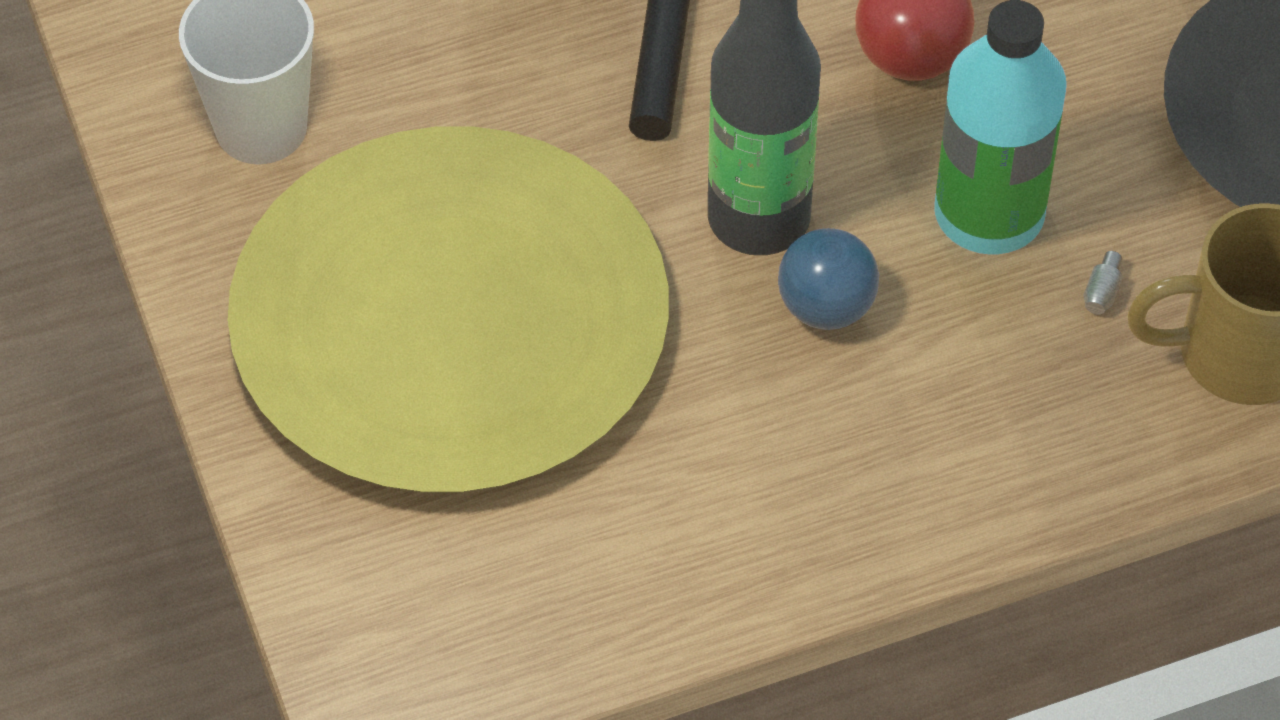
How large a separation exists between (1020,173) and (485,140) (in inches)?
12.32

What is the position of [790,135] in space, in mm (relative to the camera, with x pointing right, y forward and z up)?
(82, 1906, 123)

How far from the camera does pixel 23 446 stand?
2.745 m

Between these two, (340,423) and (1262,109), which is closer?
(340,423)

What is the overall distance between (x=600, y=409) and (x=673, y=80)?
230mm

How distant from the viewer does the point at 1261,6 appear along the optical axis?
2075mm

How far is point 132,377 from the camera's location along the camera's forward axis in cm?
278.0

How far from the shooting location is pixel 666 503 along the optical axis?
190.7 centimetres

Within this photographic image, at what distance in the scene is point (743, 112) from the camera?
1888mm

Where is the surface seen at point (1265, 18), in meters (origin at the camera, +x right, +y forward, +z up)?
(0.372, 2.075, 0.203)

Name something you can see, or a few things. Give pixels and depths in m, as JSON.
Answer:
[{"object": "bottle", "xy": [1000, 134], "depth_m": 1.902}, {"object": "mug", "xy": [1216, 322], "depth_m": 1.895}]

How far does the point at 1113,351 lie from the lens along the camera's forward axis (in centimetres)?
196.1

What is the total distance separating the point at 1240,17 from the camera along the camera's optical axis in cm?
207.1

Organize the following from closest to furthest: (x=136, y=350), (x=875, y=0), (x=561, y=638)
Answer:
(x=561, y=638)
(x=875, y=0)
(x=136, y=350)

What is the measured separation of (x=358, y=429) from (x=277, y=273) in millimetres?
113

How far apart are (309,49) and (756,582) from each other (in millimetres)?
397

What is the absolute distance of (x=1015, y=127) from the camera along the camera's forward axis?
74.66 inches
